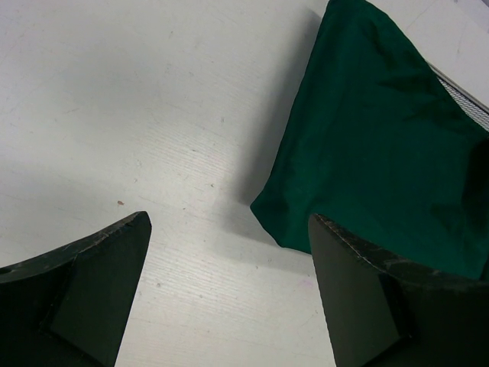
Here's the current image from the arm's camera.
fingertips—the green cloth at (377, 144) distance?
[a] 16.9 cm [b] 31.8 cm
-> [b]
